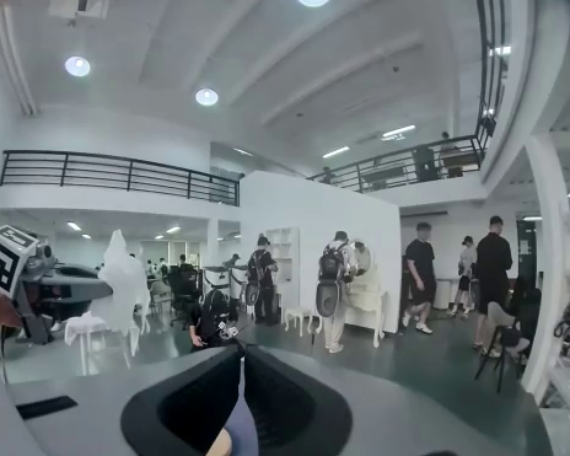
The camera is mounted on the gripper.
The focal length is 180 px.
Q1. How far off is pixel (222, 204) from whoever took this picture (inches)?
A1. ~183 in

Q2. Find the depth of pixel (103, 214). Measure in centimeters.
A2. ~294 cm

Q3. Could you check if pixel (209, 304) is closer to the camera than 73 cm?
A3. No

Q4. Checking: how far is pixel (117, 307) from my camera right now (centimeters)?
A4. ~21 cm

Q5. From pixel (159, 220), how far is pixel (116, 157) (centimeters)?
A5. ~184 cm

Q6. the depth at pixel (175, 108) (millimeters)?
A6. ~4136 mm

